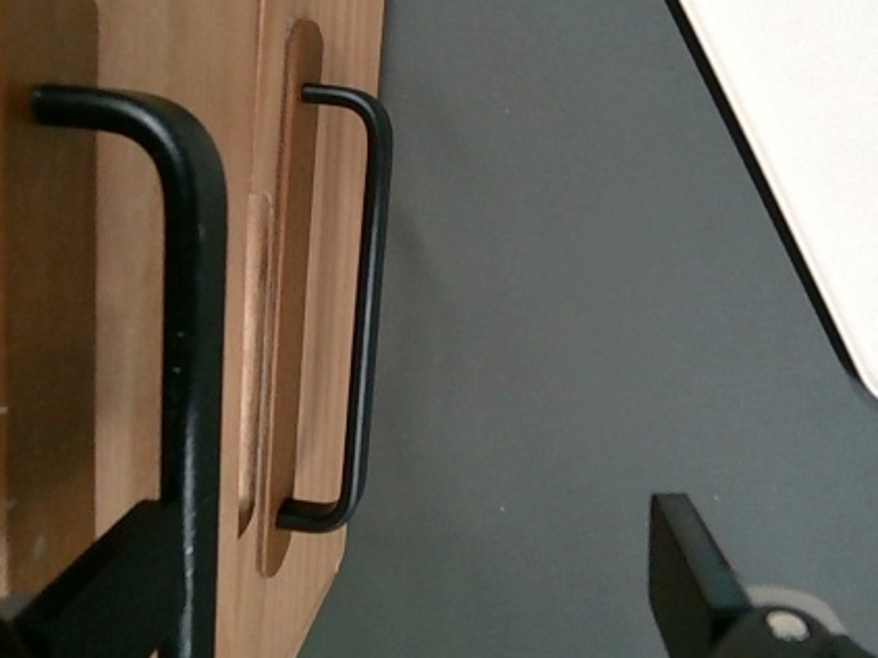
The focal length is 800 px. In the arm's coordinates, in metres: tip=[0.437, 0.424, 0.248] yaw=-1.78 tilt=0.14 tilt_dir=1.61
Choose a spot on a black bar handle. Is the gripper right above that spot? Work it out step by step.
Black bar handle: at (162, 129)
Going straight down, the gripper lands at: (507, 253)
Error right in the picture ≈ -0.035 m
Error up in the picture ≈ 0.074 m
Picture right, in the arm's axes = (cos(yaw), sin(yaw)) = (cos(-1.78), sin(-1.78)) = (-0.208, -0.978)
Picture up, in the arm's axes = (-sin(yaw), cos(yaw)) = (0.978, -0.208)
Move = error right × picture right + error up × picture up = -0.035 × (-0.208, -0.978) + 0.074 × (0.978, -0.208) = (0.080, 0.019) m
New position = tip + move = (0.437, 0.424) + (0.080, 0.019) = (0.517, 0.443) m
Distance to move = √(0.080² + 0.019²) = 0.082 m
Lined up (within 0.02 m)? 0.082 ≥ 0.02, so no
